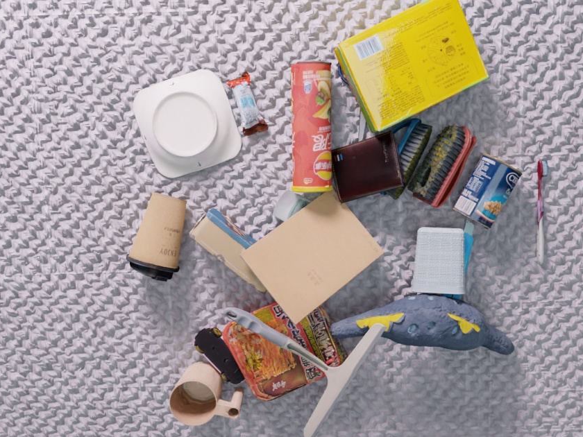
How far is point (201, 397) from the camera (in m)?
1.104
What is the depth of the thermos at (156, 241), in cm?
110.4
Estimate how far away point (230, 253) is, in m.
1.079
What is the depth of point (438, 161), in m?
1.071
